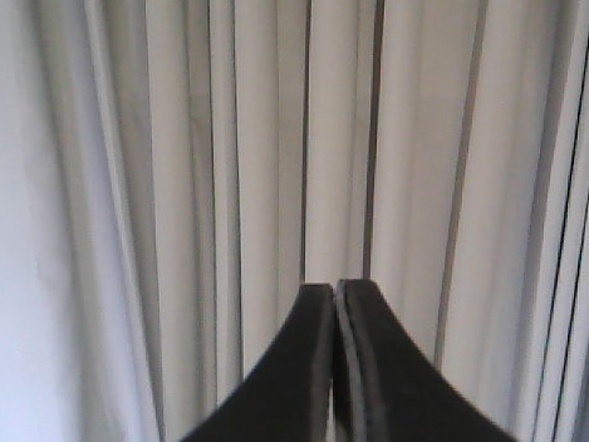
Prompt: Let me know the depth of the point at 166,234. Answer in cm. Answer in JSON.
Response: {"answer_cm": 103.3}

Prompt: Let me know the depth of the point at 183,197. Answer in cm. Answer in JSON.
Response: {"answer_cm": 102.2}

Prompt: Let me know the depth of the point at 381,398. Answer in cm. Answer in JSON.
Response: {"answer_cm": 7.8}

Prompt: Let me know the depth of the point at 240,241. Answer in cm. Answer in JSON.
Response: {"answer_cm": 104.2}

Prompt: Let me know the depth of the point at 436,381. Answer in cm. Answer in JSON.
Response: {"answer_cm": 8.2}

Prompt: Let me know the depth of the point at 207,6. Answer in cm. Answer in JSON.
Response: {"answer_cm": 92.2}

Prompt: Need depth of the point at 401,186 from the camera. Answer in cm. Answer in JSON.
Response: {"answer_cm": 100.0}

